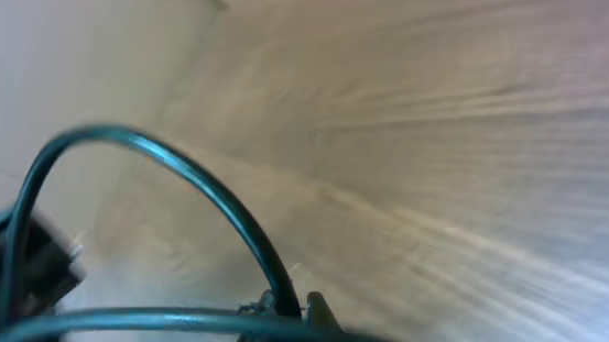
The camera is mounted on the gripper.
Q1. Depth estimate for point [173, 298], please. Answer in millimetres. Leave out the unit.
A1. 468

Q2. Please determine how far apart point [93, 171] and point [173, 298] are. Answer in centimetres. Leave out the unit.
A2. 55.6

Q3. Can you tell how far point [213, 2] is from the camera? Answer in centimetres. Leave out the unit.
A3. 98.6

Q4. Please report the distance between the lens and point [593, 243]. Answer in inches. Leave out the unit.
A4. 7.8

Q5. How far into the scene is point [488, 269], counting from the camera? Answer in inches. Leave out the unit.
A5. 9.0

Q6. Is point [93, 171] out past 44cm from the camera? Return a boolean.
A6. true

